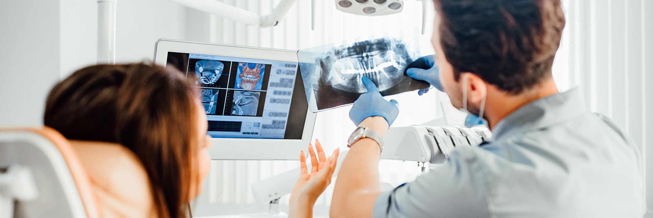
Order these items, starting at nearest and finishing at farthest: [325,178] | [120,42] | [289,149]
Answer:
[325,178] → [289,149] → [120,42]

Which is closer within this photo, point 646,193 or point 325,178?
point 325,178

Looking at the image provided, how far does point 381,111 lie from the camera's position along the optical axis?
929 millimetres

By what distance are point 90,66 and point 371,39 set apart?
28.9 inches

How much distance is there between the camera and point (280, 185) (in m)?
1.26

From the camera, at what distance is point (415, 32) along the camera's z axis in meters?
1.04

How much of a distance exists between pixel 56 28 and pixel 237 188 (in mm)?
1467

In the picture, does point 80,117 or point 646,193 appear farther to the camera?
point 646,193

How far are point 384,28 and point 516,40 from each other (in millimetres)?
1870

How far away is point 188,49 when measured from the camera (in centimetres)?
105

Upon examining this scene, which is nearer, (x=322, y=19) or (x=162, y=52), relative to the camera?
(x=162, y=52)

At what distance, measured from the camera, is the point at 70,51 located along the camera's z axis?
148 centimetres

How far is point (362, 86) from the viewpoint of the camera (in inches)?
40.9

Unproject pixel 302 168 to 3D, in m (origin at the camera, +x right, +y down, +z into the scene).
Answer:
(-0.07, 0.17, 1.00)

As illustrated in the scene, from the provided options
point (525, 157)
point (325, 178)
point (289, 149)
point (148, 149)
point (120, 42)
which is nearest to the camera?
point (148, 149)

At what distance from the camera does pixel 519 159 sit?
55cm

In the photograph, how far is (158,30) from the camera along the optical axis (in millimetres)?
2268

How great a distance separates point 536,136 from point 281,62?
795mm

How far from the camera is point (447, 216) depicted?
549 millimetres

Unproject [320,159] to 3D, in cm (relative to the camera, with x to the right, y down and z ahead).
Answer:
(-2, 14, 101)

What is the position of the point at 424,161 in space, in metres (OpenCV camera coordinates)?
(0.28, 0.15, 1.04)

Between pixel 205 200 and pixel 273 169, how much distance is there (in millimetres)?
562

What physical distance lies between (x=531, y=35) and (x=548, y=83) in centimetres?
10
